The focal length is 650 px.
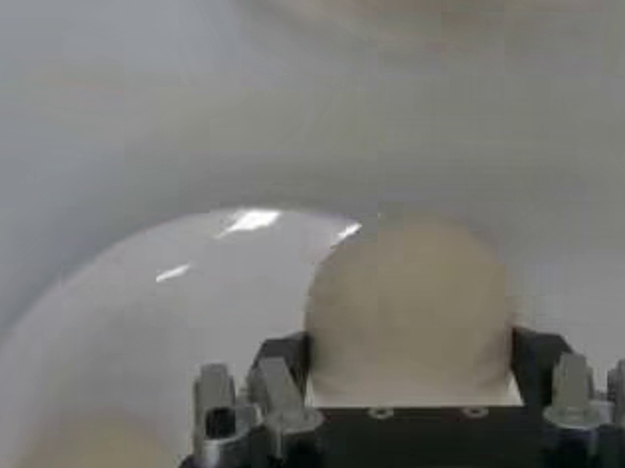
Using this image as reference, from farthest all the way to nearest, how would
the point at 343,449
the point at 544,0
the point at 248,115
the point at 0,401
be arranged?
the point at 248,115 → the point at 0,401 → the point at 544,0 → the point at 343,449

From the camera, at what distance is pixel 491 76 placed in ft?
1.335

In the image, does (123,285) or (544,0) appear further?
(123,285)

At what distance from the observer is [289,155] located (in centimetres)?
39.4

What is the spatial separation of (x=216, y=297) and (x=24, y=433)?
0.119 metres

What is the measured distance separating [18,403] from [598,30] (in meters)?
0.415

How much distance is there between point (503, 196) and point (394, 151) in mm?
75

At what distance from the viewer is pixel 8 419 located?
36.0cm

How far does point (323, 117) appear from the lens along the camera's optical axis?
39.7 centimetres

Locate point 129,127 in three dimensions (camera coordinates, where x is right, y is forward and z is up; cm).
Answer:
(-10.5, 38.8, 6.2)

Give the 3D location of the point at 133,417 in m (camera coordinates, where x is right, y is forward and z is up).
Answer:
(-0.096, 0.372, -0.099)

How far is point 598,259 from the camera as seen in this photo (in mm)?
404

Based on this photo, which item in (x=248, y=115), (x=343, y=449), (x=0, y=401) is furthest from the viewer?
(x=248, y=115)

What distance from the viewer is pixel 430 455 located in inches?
5.83

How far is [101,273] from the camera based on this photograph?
36.4cm

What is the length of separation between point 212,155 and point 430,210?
0.443ft

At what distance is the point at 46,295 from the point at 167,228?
7.0 cm

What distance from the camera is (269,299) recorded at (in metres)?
0.379

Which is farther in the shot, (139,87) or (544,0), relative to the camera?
(139,87)

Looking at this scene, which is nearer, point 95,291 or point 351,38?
point 95,291

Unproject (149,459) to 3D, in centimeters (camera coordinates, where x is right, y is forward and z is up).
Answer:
(-8.7, 37.2, -12.2)

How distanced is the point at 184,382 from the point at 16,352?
0.087 metres

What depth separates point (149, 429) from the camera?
373 millimetres
